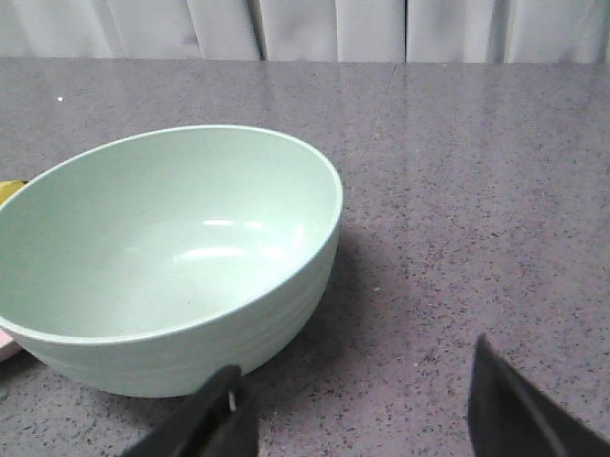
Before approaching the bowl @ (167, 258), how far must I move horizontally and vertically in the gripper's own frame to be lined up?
13.5 cm to the left, then 7.0 cm down
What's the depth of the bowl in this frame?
about 38.9 cm
